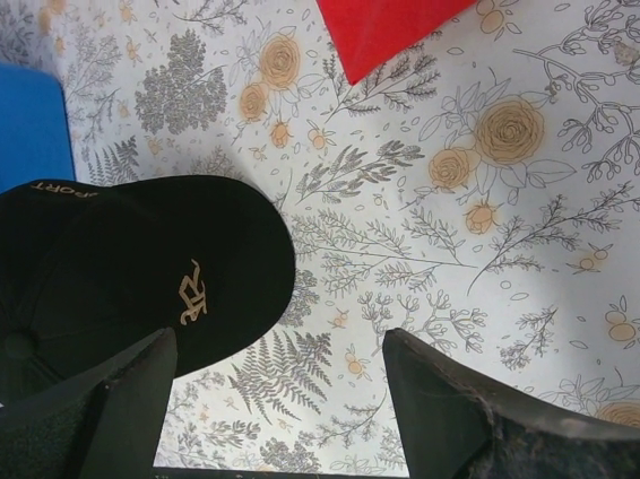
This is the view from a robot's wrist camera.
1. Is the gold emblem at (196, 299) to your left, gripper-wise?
yes
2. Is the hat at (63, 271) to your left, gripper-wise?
yes
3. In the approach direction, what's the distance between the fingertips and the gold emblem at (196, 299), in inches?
~4.4 inches
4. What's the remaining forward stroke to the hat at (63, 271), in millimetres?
~87 millimetres
